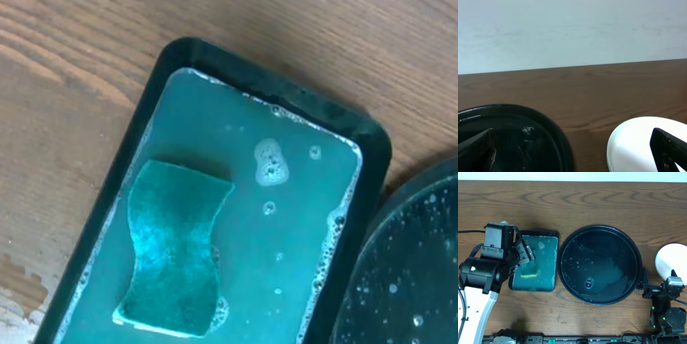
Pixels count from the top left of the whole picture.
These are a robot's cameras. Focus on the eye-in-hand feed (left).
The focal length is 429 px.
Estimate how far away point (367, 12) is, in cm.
37.9
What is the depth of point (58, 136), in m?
0.323
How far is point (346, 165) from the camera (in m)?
0.352
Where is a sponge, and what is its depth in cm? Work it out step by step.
Pixel: (170, 248)
Edge pixels: (165, 330), (183, 168)
Size in pixels = √((183 − 165)² + (330 − 168)²) = 163 px
Actual size ≈ 11.5 cm
Depth = focal length × actual size ÷ size in pixels = 429 × 11.5 ÷ 163 = 30.3 cm
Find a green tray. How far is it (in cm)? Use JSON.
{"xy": [374, 129], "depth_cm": 33.1}
